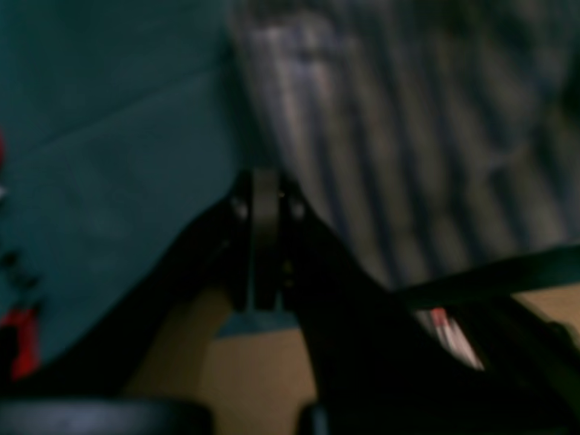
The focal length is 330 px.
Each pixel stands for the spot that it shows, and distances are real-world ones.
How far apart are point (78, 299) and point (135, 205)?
0.330 feet

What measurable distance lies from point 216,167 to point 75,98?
128mm

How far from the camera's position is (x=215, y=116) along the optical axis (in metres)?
0.20

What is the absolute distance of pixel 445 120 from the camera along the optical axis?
160 millimetres

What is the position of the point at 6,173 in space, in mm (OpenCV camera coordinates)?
(-243, -38, 261)

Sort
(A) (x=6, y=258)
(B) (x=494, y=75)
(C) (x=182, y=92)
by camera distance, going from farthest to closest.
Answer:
(A) (x=6, y=258) → (C) (x=182, y=92) → (B) (x=494, y=75)

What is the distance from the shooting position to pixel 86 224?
242 millimetres

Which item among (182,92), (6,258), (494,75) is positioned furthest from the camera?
(6,258)

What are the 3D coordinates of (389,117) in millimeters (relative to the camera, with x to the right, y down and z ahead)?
(48, -49, 166)

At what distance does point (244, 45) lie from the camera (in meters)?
0.17

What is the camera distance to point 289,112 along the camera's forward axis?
0.17 meters

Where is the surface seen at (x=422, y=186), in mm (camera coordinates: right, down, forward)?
(63, -15, 164)

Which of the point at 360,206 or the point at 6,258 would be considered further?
the point at 6,258

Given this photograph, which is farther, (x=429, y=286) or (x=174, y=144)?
(x=174, y=144)

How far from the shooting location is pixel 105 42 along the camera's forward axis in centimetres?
22.0

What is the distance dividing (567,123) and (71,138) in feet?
0.98

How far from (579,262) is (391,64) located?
0.12 m

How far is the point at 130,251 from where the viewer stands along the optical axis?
9.15 inches

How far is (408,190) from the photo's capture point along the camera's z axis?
0.17 m

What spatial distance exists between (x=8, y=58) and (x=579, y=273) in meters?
0.40

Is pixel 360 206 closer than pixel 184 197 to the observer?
Yes

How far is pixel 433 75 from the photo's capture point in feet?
0.53
